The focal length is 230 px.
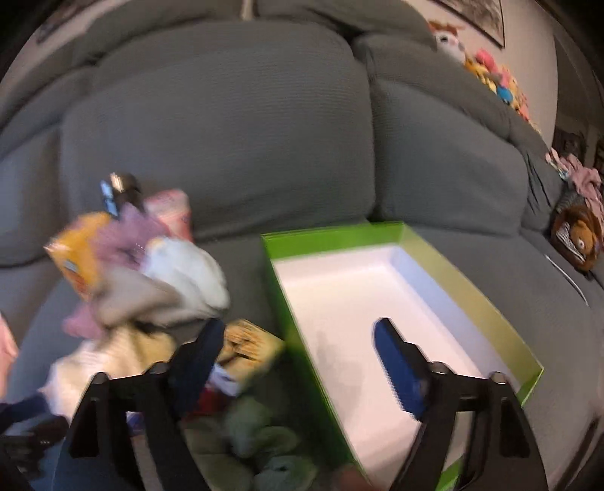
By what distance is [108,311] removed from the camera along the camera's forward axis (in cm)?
14.2

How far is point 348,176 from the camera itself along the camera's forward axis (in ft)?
1.292

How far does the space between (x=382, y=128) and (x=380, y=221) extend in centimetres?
20.3

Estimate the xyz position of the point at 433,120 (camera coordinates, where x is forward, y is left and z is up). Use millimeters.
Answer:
(384, -293, 300)

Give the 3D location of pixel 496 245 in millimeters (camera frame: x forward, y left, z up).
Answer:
(460, -531, 32)

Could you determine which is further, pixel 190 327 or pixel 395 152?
pixel 395 152

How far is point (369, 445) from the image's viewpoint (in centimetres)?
14.1

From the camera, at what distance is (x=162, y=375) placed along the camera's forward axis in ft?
0.206

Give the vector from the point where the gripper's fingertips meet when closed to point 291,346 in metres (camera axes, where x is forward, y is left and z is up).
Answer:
(0.064, 0.008, -0.042)

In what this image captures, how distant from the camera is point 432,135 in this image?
0.390 meters

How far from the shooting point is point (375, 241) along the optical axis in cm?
30.1

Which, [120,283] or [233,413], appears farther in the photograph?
[120,283]

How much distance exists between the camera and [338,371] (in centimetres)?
20.4

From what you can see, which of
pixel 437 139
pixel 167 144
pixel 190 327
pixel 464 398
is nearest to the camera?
pixel 464 398

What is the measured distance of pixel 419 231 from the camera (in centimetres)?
46.1

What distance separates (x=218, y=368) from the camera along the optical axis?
0.161 meters

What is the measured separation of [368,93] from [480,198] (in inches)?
15.31

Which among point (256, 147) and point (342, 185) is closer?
point (256, 147)

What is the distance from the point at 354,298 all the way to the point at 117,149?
17.72 inches

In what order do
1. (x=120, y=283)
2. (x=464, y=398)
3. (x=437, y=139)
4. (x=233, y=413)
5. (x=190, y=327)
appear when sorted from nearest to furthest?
(x=464, y=398), (x=233, y=413), (x=120, y=283), (x=190, y=327), (x=437, y=139)

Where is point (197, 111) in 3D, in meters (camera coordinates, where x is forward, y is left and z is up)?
(0.289, 0.159, 0.229)

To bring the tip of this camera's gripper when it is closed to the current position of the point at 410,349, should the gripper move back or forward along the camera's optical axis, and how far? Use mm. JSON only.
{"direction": "back", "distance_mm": 48}

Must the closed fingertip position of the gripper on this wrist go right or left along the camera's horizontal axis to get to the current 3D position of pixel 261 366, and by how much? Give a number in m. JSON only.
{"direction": "left", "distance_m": 0.034}

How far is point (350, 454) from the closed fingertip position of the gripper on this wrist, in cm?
8.5

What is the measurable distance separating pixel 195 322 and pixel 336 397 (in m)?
0.171

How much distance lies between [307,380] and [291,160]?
0.310 metres

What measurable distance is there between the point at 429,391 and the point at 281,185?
0.346m
